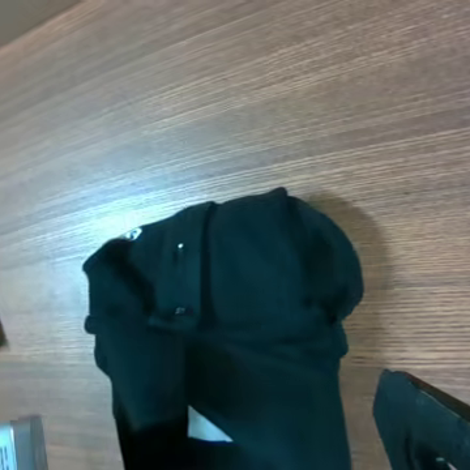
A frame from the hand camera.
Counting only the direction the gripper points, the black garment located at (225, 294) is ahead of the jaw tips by 17 cm.
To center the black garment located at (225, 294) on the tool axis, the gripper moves 3 cm right and 8 cm down.
